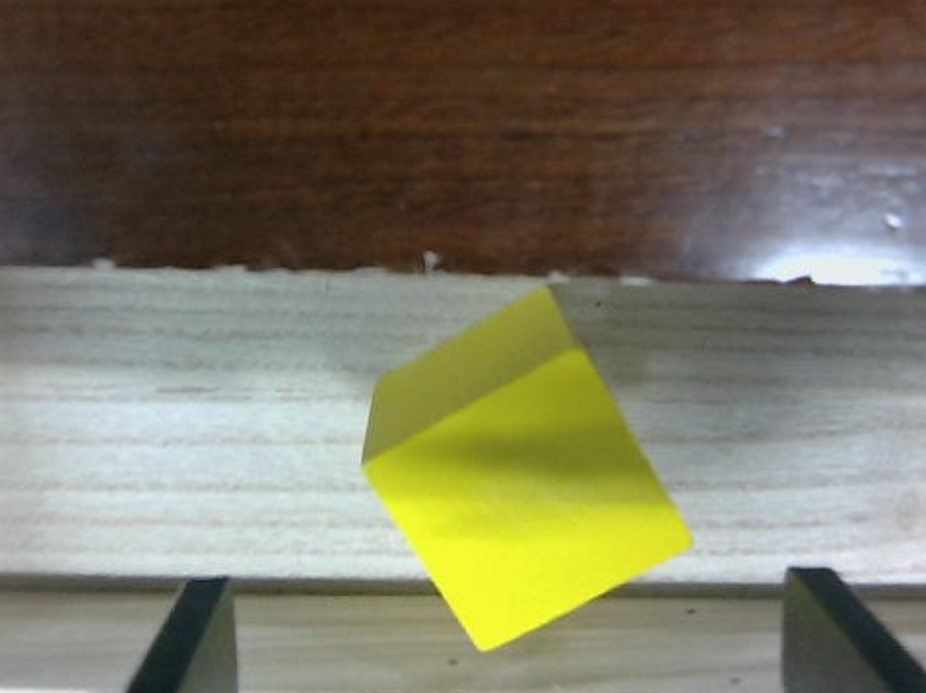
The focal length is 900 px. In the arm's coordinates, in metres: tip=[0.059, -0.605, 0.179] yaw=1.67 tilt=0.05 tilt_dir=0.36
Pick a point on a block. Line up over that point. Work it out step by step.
Block: pixel (525, 490)
Spot straight below the gripper: (494, 541)
Error right in the image ≈ 0.006 m
Error up in the image ≈ 0.010 m
Image right, in the arm's axes = (cos(yaw), sin(yaw)) = (cos(1.67), sin(1.67)) = (-0.099, 0.995)
Image up, in the arm's axes = (-sin(yaw), cos(yaw)) = (-0.995, -0.099)
Move = error right × image right + error up × image up = 0.006 × (-0.099, 0.995) + 0.010 × (-0.995, -0.099) = (-0.011, 0.005) m
Target = tip + move = (0.059, -0.605) + (-0.011, 0.005) = (0.048, -0.600) m
Distance to move = √((-0.011)² + 0.005²) = 0.012 m
Already lined up (within 0.02 m)? 0.012 < 0.02, so yes
